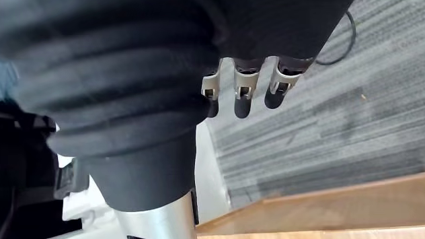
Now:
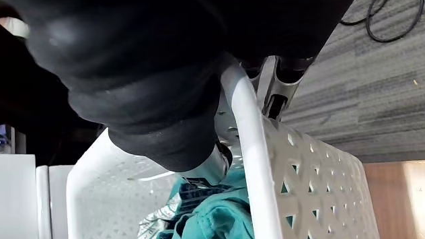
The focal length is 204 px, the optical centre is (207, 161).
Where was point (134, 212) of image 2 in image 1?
out of view
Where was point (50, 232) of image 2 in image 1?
out of view
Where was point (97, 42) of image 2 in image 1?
on the gripper
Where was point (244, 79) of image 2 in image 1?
moved
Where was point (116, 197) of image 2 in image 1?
out of view
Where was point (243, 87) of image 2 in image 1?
moved
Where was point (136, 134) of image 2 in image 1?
on the gripper
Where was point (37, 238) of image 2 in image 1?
out of view
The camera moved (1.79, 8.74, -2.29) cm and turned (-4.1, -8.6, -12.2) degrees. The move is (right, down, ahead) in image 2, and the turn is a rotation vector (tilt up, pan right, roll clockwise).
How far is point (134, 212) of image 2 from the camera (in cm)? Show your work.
Match in image 1: out of view, so can't triangulate
Estimated depth ≈ 24.2 cm
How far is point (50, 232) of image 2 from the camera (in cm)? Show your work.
Match in image 1: out of view, so can't triangulate
Estimated depth ≈ 38.5 cm
